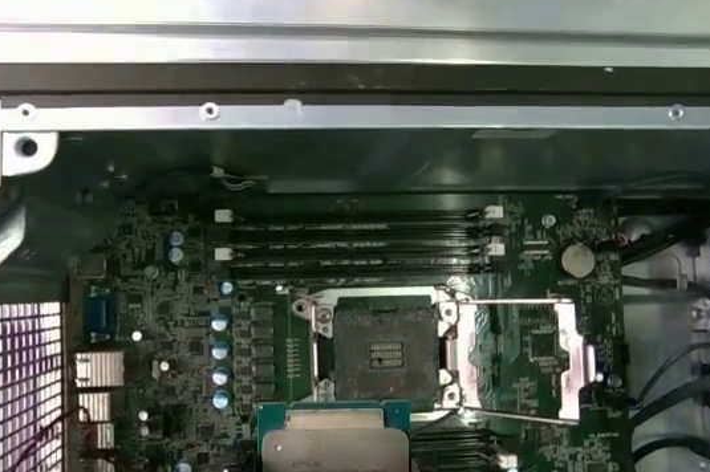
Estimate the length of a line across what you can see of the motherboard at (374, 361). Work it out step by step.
Real size ≈ 30.3 cm
Edge pixels: (74, 360), (625, 362)
Size in pixels = √((625 - 74)² + (362 - 360)²) = 551 px
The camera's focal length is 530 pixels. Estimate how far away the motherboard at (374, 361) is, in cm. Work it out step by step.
Depth = focal length · real size / size in pixels = 530 · 30.3 / 551 = 29.1 cm
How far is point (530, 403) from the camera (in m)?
0.300
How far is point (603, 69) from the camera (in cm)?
15.3
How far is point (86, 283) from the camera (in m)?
0.278
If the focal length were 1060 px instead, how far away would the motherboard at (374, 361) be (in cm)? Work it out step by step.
Depth = focal length · real size / size in pixels = 1060 · 30.3 / 551 = 58.3 cm
